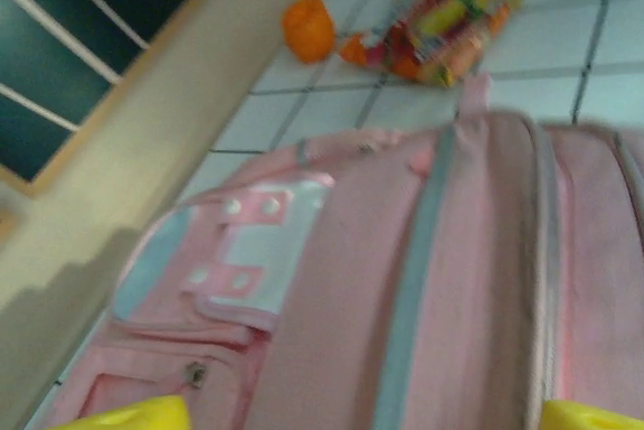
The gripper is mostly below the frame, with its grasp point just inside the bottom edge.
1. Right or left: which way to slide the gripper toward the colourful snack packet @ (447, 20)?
Should be right.
